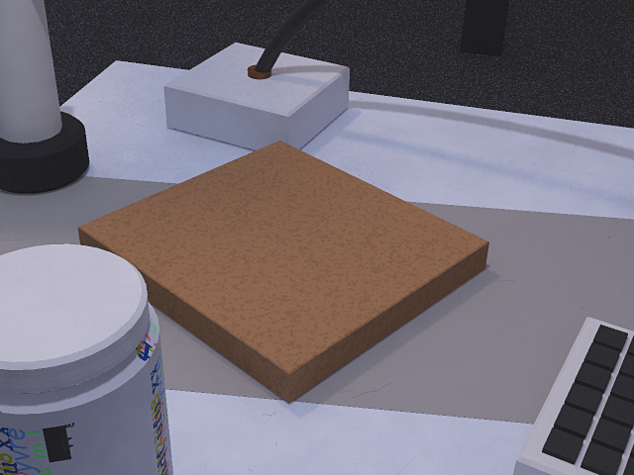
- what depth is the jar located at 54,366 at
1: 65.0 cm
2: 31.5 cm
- 2
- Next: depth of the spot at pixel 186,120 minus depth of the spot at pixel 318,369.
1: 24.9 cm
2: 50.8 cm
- 1
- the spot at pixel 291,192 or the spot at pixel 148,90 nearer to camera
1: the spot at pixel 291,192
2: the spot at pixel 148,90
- 1
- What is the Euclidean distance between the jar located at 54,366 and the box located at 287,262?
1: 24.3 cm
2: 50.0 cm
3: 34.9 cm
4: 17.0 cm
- 1
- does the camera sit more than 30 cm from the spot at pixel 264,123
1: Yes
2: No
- 1
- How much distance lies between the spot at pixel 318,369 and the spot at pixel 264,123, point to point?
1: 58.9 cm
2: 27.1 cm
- 2
